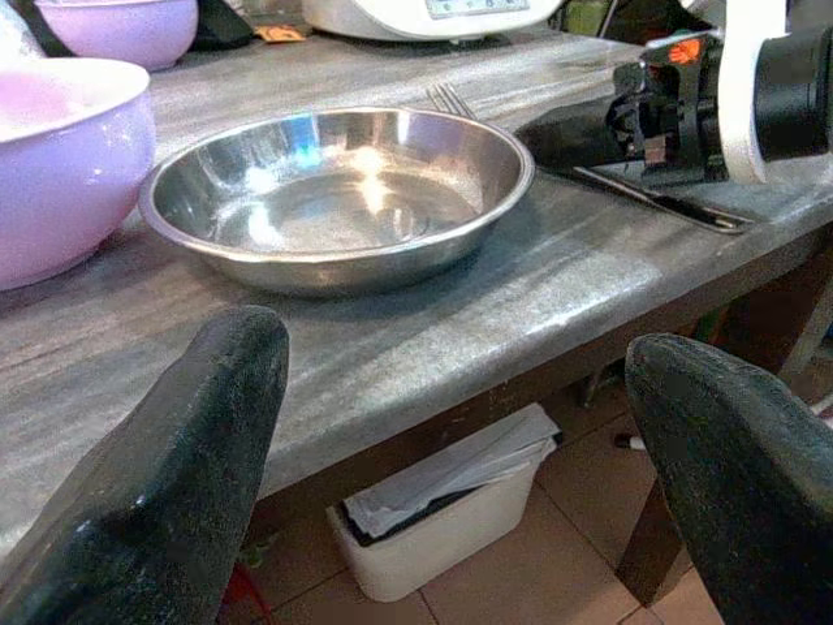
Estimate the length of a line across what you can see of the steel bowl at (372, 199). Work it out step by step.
True size ≈ 14.0 cm
Edges: (146, 220), (528, 185)
Size in pixels = √((528 - 146)² + (220 - 185)²) = 384 px
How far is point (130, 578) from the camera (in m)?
0.05
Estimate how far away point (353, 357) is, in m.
0.17
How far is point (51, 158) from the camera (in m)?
0.17
